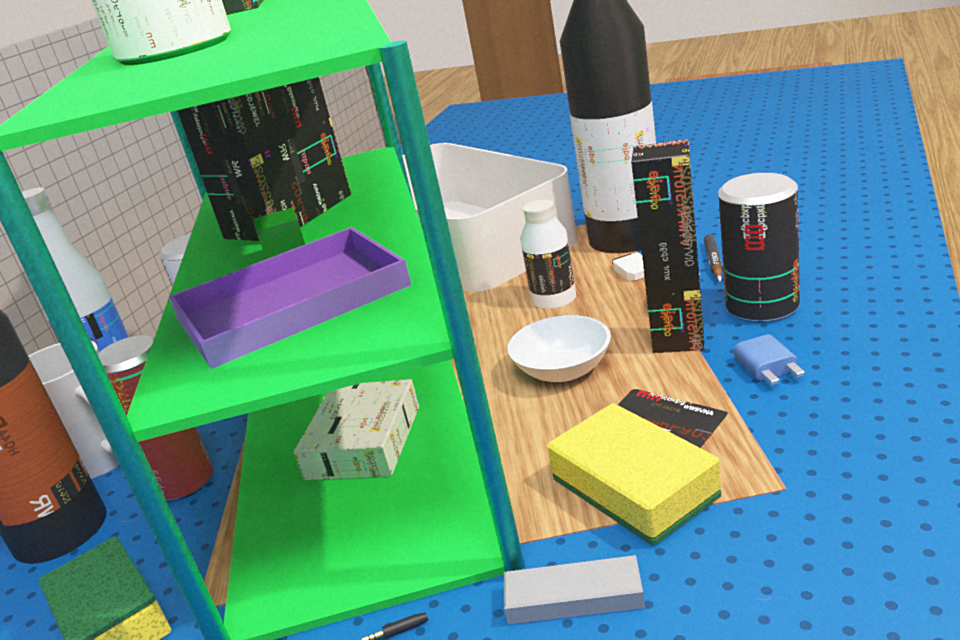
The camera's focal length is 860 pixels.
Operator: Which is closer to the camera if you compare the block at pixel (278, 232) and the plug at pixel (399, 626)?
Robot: The plug.
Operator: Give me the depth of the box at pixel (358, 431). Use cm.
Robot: 68.1 centimeters.
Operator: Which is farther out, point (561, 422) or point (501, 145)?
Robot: Point (501, 145).
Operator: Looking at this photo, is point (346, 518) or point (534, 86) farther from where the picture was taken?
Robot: Point (534, 86).
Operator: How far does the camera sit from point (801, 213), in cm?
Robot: 96.5 centimeters.
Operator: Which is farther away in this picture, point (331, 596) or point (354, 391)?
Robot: Point (354, 391).
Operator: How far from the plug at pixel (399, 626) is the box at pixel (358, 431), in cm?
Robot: 18.4 centimeters.
